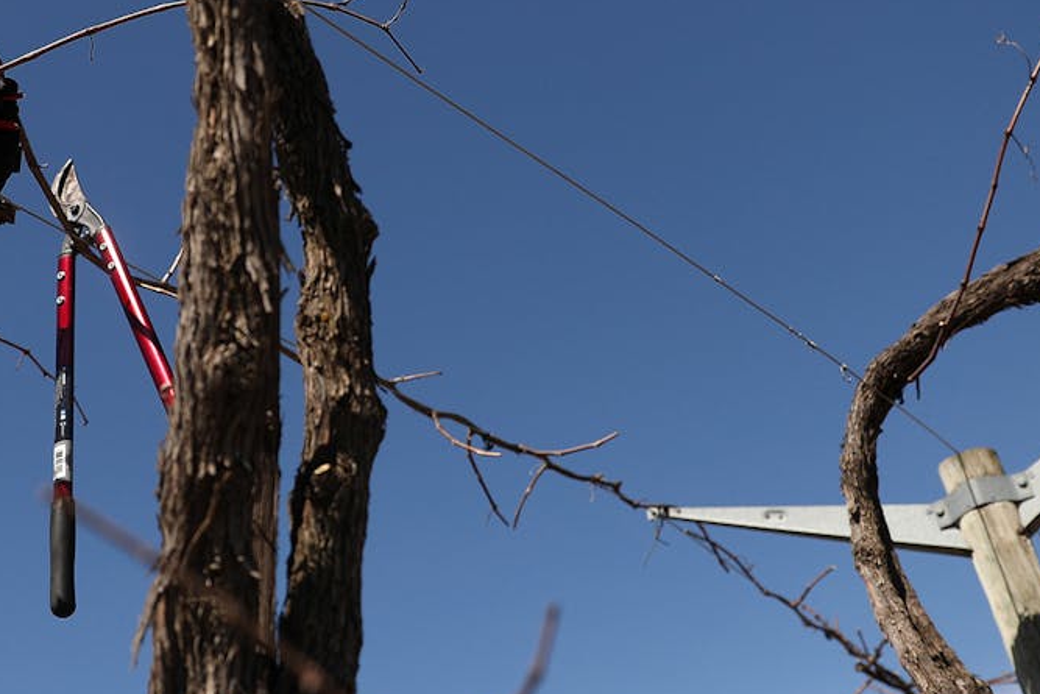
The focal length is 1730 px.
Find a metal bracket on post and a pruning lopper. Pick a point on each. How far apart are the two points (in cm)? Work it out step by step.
Metal bracket on post: at (995, 488), depth ≈ 367.4 cm
Pruning lopper: at (147, 347), depth ≈ 183.6 cm
Difference in the image plane ≈ 166.7 cm
Depth difference = 367.4 - 183.6 = 183.8 cm
Distance = √(difference in the image plane² + depth difference²) = √(166.7² + 183.8²) = 248.1 cm
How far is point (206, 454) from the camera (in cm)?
138.7
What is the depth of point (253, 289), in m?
1.416
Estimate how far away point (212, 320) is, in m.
1.399
